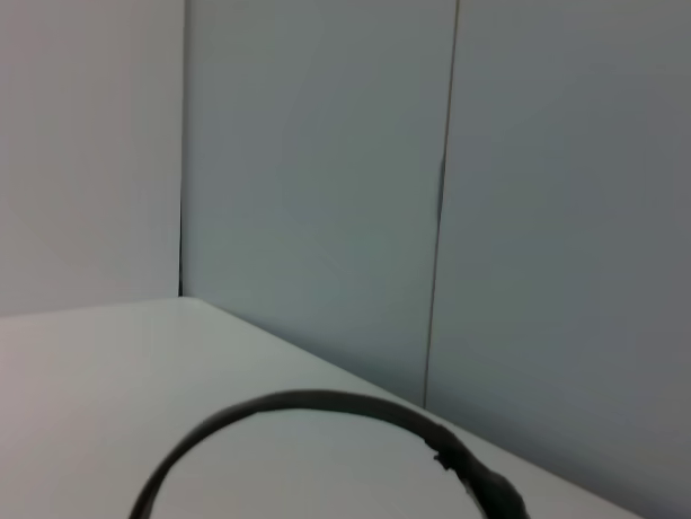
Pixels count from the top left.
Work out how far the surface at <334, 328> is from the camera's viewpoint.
Around 26 inches.

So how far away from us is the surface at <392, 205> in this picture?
Around 23 inches.

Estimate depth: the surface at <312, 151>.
Around 26 inches.

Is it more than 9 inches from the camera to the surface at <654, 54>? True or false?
True.

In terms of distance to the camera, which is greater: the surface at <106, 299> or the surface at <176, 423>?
The surface at <106, 299>.

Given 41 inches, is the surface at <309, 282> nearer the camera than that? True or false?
True.

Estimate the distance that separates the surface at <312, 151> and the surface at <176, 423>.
Around 11 inches.

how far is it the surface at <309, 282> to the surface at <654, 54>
Around 15 inches.

